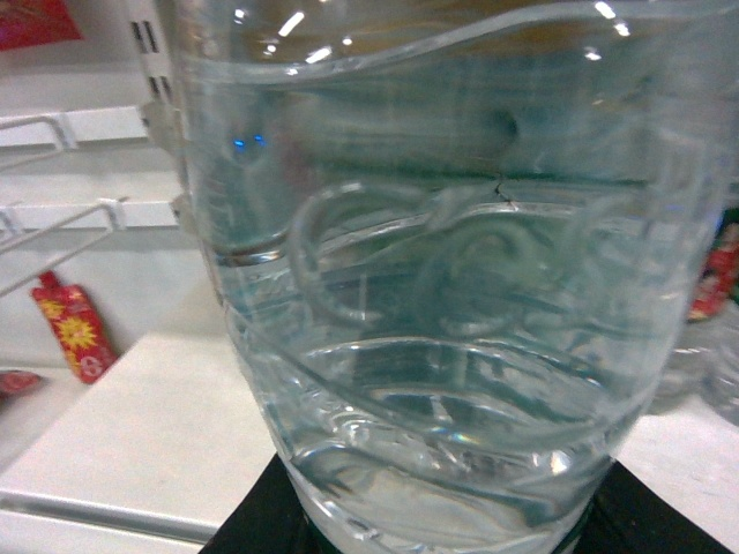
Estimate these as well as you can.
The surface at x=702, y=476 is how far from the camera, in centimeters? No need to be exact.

That's 21 cm.

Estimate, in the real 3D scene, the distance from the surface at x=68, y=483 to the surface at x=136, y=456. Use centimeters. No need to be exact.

The distance is about 4 cm.

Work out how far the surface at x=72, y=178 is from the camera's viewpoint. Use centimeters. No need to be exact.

About 53 cm.

